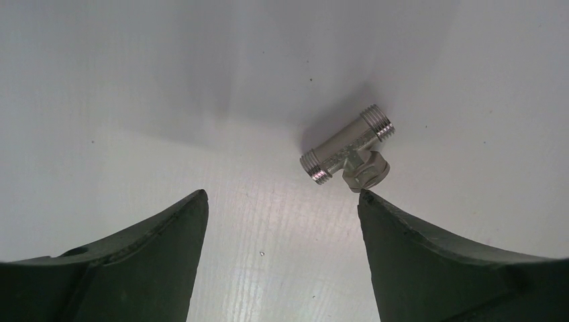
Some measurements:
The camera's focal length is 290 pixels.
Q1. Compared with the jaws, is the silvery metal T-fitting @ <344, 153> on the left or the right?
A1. right

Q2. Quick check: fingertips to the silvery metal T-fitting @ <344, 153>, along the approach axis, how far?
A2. 3 cm more.

